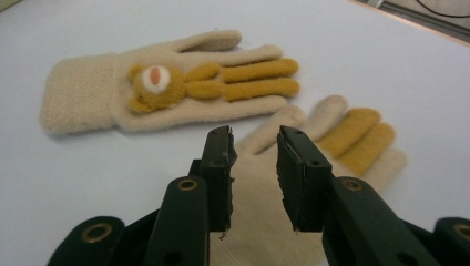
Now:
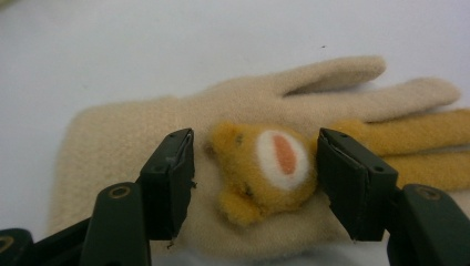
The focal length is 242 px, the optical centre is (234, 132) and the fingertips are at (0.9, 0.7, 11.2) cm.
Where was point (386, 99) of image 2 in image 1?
[238, 54]
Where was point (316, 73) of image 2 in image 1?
[197, 40]
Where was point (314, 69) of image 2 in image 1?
[196, 37]
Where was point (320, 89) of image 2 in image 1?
[203, 49]
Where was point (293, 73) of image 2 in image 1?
[184, 40]
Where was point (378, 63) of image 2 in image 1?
[234, 34]
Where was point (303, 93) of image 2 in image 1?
[191, 51]
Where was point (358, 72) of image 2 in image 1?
[223, 39]
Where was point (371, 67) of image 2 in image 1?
[230, 36]
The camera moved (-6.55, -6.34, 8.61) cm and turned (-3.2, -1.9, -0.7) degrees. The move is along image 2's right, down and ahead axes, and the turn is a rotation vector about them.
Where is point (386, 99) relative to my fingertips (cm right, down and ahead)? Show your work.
Same point in image 1: (238, 54)
Lens distortion: small
Corrected for the turn = (238, 54) rotated by (3.2, 1.9, 0.7) degrees = (247, 39)
Shift in x = 247 - 386 = -139 px
Pixels from centre = 247 - 234 = 13 px
Depth = (focal length · move right - pixels from centre · move ahead) / shift = (242 · (-6.55) - 13 · 8.61) / (-139) = (-1585.1 - 111.93) / (-139) = -1697.03 / (-139) = 12.2 cm
Right of the camera = (x - centre x) · depth / focal length = (386 - 234) · 12.2 / 242 = 7.7 cm
Down from the camera = (y - centre y) · depth / focal length = (99 - 132) · 12.2 / 242 = -1.7 cm
Offset = (right, down, depth) - fingertips = (7.7, -1.7, 12.2) - (0.9, 0.7, 11.2) = (6.8, -2.4, 1.0) cm
Between the fingers? no
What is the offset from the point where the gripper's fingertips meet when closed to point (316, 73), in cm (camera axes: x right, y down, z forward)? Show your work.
Same point in image 1: (197, 40)
Lens distortion: small
Corrected for the turn = (197, 40) rotated by (3.2, 1.9, 0.7) degrees = (206, 24)
Shift in x = 206 - 316 = -110 px
Pixels from centre = 206 - 234 = -28 px
Depth = (focal length · move right - pixels from centre · move ahead) / shift = (242 · (-6.55) - (-28) · 8.61) / (-110) = (-1585.1 - (-241.08)) / (-110) = -1344.02 / (-110) = 12.2 cm
Right of the camera = (x - centre x) · depth / focal length = (316 - 234) · 12.2 / 242 = 4.1 cm
Down from the camera = (y - centre y) · depth / focal length = (73 - 132) · 12.2 / 242 = -3.0 cm
Offset = (right, down, depth) - fingertips = (4.1, -3.0, 12.2) - (0.9, 0.7, 11.2) = (3.2, -3.7, 1.0) cm
Between the fingers? no
